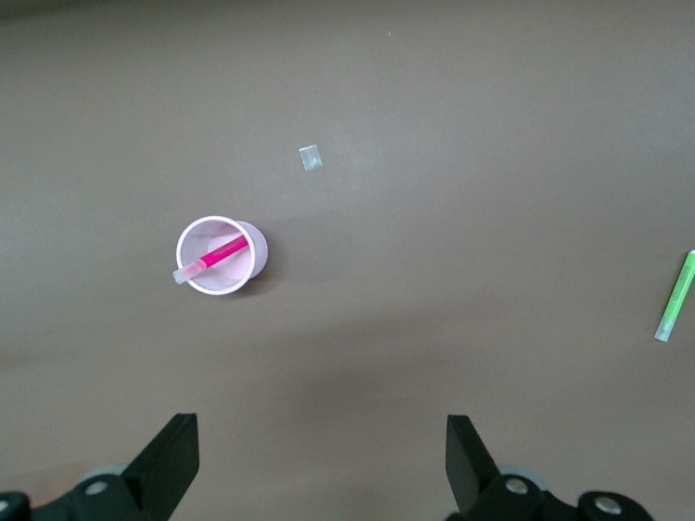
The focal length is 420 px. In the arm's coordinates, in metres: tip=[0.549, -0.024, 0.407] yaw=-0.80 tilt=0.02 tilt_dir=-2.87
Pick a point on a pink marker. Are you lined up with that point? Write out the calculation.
Pink marker: at (181, 276)
Spot straight below the gripper: (347, 278)
Error right in the image: about -0.184 m
Error up in the image: about 0.020 m
Image right, in the arm's axes = (cos(yaw), sin(yaw)) = (cos(-0.80), sin(-0.80)) = (0.697, -0.717)
Image up, in the arm's axes = (-sin(yaw), cos(yaw)) = (0.717, 0.697)
Move = error right * image right + error up * image up = -0.184 * (0.697, -0.717) + 0.020 * (0.717, 0.697) = (-0.114, 0.146) m
Goal = tip + move = (0.549, -0.024) + (-0.114, 0.146) = (0.435, 0.122) m
Length of the move = sqrt((-0.114)^2 + 0.146^2) = 0.185 m
Lined up (within 0.02 m)? 0.185 >= 0.02, so no
